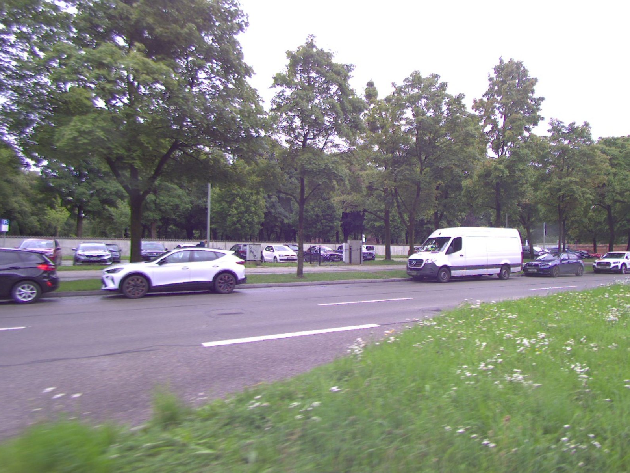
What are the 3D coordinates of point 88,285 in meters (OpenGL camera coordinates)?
(-7.65, -1.59, -13.60)

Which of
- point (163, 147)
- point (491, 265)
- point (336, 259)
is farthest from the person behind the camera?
point (336, 259)

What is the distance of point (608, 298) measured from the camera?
7.47 m

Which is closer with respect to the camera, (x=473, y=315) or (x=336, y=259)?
(x=473, y=315)

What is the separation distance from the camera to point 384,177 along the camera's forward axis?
2165cm

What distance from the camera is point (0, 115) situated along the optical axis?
12.1 meters

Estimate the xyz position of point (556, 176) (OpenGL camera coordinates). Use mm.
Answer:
(17746, 4256, -27508)

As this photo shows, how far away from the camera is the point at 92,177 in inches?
1851

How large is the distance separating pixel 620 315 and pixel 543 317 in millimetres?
1421

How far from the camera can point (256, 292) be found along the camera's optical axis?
12.6m

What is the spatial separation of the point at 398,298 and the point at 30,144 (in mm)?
12673

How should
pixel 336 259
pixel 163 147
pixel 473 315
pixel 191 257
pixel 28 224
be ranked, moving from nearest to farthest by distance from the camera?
pixel 473 315 < pixel 191 257 < pixel 163 147 < pixel 336 259 < pixel 28 224

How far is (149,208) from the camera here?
55.3 metres

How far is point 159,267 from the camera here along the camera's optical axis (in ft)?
40.3

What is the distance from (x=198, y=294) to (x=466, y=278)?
12.1 m

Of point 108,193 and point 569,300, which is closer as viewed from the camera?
point 569,300

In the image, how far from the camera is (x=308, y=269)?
1970 centimetres

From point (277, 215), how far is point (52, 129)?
5975cm

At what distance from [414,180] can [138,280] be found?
1377 cm

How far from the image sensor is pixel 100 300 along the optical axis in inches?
430

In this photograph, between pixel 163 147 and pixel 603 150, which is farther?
pixel 603 150

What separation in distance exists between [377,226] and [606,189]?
3279 centimetres

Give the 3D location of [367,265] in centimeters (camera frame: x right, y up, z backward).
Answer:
(324, -173, -2344)
